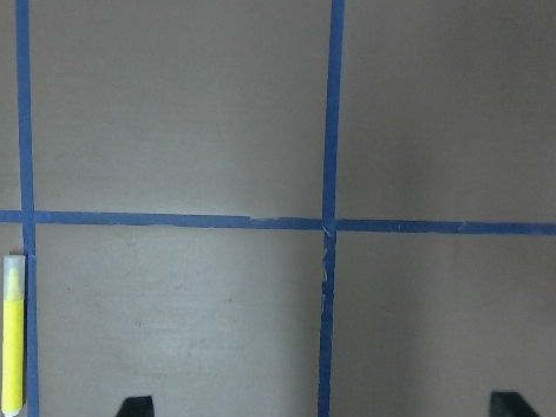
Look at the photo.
The depth of the point at column 401, row 60 is 422 mm.
Measured from the camera, the point at column 260, row 395 is 453 mm away.
From where the picture was taken, the point at column 492, row 324 is about 446 mm away.
From where the picture was taken, the point at column 468, row 182 is about 433 mm away.
The distance between the camera and the point at column 464, row 370 comes out to 451 mm.
The point at column 354, row 51 is at a depth of 421 mm.
The distance between the lens and the point at column 14, row 183 is 433 mm.
